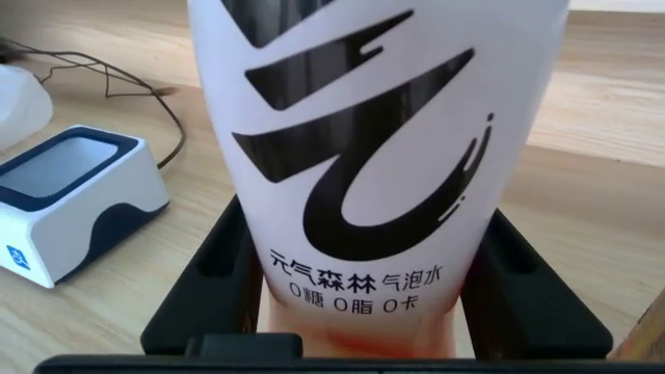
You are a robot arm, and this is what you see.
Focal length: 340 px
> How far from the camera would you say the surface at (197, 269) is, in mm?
84 millimetres
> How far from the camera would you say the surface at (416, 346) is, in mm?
92 millimetres
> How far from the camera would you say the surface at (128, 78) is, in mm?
630 millimetres
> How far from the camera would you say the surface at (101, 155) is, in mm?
280 millimetres
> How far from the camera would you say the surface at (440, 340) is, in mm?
96 millimetres
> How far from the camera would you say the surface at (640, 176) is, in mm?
351 millimetres
